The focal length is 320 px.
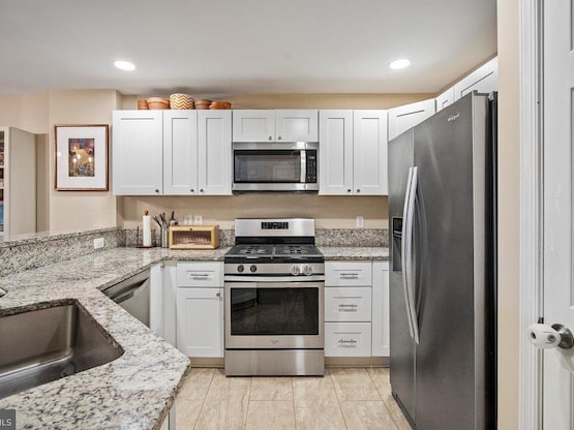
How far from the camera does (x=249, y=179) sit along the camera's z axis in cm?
284

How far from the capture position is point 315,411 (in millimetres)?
2066

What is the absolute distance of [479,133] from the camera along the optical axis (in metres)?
1.22

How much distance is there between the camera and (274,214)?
3.19 meters

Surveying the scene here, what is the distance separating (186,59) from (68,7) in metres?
0.81

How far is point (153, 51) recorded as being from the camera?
90.2 inches

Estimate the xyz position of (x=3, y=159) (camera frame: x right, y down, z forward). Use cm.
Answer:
(-268, -52, 293)

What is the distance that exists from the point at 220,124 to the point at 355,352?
2.25 meters

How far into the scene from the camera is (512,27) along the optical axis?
1079 mm

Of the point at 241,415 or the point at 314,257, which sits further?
the point at 314,257

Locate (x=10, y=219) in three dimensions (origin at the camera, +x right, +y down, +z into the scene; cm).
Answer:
(-259, 4, 292)

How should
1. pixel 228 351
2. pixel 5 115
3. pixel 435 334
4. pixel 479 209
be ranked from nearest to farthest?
pixel 479 209
pixel 435 334
pixel 228 351
pixel 5 115

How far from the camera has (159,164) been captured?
288 centimetres

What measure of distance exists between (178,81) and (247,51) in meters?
0.86

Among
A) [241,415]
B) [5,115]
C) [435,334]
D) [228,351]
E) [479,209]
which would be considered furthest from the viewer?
[5,115]

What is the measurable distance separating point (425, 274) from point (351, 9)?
1.51 meters

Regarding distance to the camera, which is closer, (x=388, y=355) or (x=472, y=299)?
(x=472, y=299)

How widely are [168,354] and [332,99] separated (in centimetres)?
293

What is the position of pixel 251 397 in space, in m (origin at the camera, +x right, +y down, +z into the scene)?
(-0.25, 1.25, 2.21)

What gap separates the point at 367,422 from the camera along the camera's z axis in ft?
6.48

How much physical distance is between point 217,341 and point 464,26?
2.80 m

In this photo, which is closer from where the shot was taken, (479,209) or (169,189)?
(479,209)

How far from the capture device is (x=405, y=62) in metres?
2.54
